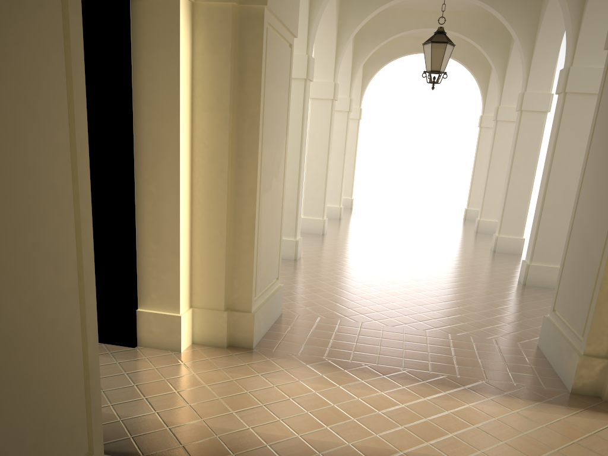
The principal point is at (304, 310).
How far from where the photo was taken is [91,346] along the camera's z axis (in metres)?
2.82

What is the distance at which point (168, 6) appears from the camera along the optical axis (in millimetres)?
4874

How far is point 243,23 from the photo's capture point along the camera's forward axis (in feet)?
17.0

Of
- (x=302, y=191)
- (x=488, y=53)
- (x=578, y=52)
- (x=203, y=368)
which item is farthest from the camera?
(x=488, y=53)

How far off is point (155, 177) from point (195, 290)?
4.33 ft

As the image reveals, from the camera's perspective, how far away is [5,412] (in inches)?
87.6

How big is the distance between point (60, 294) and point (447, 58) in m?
7.46

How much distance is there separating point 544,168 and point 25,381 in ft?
33.2

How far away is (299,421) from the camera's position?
4.55 metres

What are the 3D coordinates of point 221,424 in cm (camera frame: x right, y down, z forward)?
(-70, 96, 440)

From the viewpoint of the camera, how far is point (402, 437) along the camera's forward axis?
4.40 meters

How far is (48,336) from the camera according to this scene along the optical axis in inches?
96.5

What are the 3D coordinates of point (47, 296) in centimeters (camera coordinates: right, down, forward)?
(-119, -7, 241)

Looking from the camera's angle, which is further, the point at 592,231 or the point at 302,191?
the point at 302,191

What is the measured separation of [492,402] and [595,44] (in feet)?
24.4

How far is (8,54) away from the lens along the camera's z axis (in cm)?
200

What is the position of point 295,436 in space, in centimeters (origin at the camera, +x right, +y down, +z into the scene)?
(-7, 104, 431)

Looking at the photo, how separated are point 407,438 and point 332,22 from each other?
38.7ft

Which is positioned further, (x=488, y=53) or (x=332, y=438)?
(x=488, y=53)

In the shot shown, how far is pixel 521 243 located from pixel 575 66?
17.6ft

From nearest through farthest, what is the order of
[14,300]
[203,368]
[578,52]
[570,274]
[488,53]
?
1. [14,300]
2. [203,368]
3. [570,274]
4. [578,52]
5. [488,53]

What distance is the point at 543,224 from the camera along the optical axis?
32.8ft

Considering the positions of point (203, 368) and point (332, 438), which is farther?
point (203, 368)
